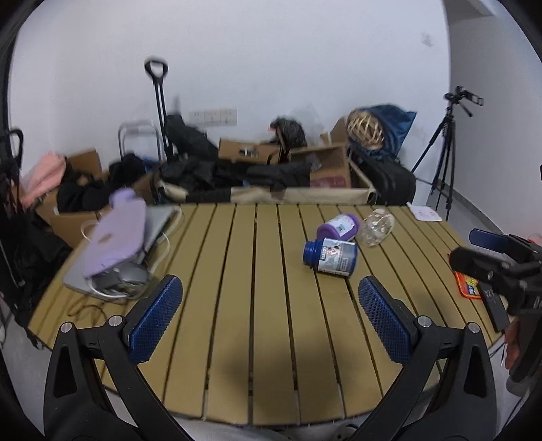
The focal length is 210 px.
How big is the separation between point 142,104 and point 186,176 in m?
0.635

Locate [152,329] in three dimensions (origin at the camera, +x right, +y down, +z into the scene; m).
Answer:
(-0.053, 0.051, 0.073)

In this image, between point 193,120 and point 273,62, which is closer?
point 273,62

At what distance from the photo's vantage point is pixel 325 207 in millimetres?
589

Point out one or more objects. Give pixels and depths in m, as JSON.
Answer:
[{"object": "slatted table", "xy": [237, 339], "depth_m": 0.266}]

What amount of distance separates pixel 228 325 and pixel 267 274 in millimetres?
125

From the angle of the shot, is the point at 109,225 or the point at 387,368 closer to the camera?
the point at 387,368

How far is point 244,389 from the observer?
0.200 metres

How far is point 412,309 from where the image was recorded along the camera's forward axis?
287 mm

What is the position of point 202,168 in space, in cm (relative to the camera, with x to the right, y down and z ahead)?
(-23.4, -16.6, 68.6)

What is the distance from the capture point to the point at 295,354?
0.247 meters

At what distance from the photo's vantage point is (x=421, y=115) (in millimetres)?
934

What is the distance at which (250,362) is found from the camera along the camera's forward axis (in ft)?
0.779

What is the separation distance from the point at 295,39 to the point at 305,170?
743mm

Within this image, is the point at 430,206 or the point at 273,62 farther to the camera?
the point at 430,206

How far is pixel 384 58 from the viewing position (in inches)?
30.27

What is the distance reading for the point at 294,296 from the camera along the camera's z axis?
33.7cm

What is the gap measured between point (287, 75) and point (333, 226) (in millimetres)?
839
